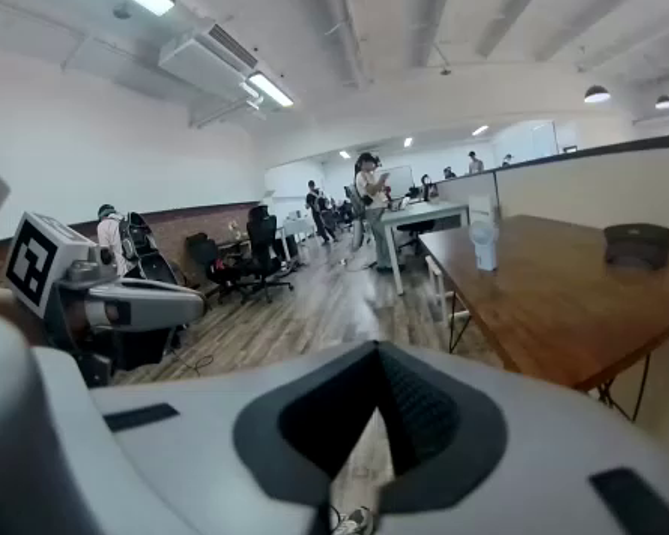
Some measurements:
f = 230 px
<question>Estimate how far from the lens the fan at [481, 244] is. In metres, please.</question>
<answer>0.477 metres</answer>
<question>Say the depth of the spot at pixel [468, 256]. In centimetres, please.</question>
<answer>62.8 centimetres</answer>
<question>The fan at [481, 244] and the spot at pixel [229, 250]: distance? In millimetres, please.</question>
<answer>4061 millimetres</answer>
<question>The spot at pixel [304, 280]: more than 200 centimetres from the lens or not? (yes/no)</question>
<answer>Yes</answer>
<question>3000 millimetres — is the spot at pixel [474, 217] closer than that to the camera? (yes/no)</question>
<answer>Yes</answer>
